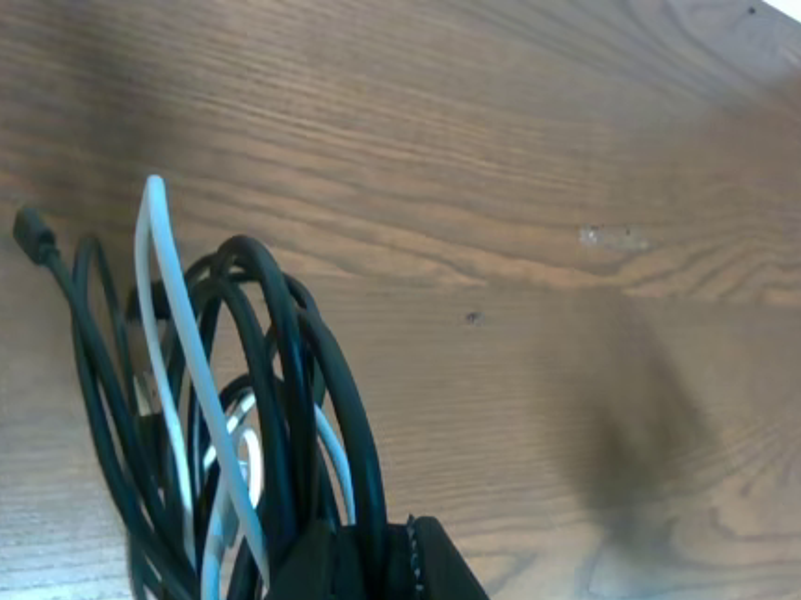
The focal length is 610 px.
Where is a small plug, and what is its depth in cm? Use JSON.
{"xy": [34, 234], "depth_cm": 26.6}
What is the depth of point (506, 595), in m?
0.388
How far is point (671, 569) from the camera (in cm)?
47.9
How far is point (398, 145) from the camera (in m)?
0.380
